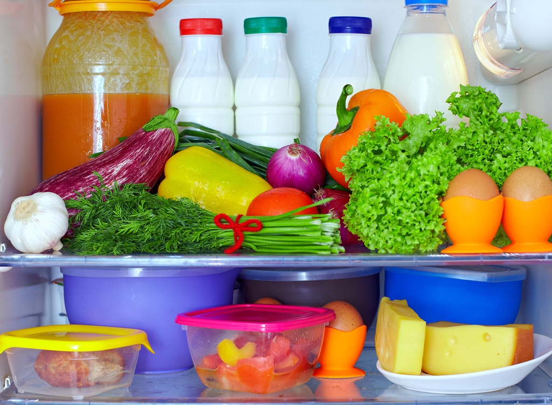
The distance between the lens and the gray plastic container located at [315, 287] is 89.4 centimeters.
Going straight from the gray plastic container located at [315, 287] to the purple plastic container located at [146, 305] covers 17.4 centimeters.
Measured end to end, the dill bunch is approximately 25.3 centimeters.
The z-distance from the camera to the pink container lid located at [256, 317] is 85.0 centimeters.
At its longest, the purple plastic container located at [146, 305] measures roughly 16.5 centimeters.
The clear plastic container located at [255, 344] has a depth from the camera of 79.6 centimeters.
